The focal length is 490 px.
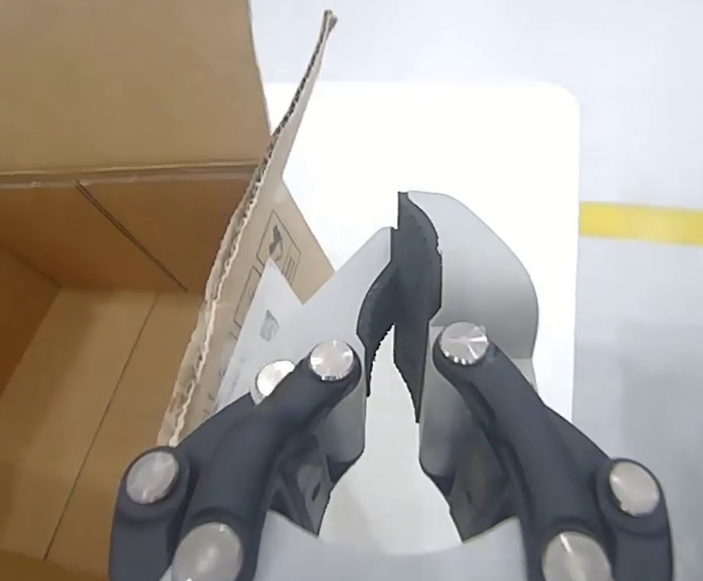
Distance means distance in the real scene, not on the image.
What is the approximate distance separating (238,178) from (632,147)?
3.784 ft

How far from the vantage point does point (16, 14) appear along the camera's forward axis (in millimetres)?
296

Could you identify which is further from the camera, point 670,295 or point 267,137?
point 670,295

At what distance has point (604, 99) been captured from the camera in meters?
1.211

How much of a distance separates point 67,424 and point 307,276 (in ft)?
0.830

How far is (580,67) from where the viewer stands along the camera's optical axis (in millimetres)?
1276

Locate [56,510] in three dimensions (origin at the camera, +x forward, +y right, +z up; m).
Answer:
(0.400, -0.221, -0.164)

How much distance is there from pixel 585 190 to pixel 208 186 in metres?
1.022

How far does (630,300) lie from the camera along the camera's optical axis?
94.9 centimetres

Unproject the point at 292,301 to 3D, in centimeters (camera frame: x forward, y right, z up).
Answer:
(31.3, -3.8, -0.7)

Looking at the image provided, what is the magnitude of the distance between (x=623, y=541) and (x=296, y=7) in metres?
1.991

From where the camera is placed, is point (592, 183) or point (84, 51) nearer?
point (84, 51)

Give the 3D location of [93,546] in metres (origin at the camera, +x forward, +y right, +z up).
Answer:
(0.379, -0.184, -0.181)

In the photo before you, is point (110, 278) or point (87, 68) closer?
point (87, 68)

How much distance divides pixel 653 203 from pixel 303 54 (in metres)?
1.158

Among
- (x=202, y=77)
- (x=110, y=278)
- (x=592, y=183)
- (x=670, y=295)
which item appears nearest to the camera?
(x=202, y=77)

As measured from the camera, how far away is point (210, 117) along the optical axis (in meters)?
0.290

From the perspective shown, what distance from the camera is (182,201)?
0.341m

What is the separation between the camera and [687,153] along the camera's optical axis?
107.7cm

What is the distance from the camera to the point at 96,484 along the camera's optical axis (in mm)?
401

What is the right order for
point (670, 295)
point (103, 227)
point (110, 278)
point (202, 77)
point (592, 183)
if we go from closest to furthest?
point (202, 77)
point (103, 227)
point (110, 278)
point (670, 295)
point (592, 183)

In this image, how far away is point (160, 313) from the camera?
46.6cm
